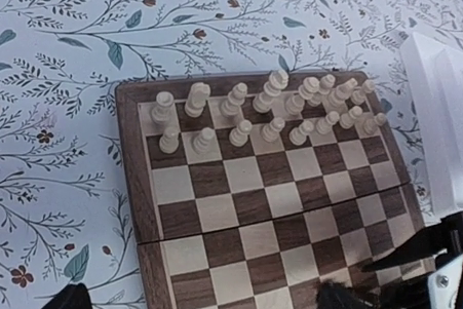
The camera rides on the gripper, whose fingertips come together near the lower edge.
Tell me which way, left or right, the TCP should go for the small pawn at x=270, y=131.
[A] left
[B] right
[B]
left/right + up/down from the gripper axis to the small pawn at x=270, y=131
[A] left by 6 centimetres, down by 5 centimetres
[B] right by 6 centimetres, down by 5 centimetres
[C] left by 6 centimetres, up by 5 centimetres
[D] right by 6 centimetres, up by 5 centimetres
[B]
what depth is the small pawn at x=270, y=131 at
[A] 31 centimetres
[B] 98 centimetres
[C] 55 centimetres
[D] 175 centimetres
[A]
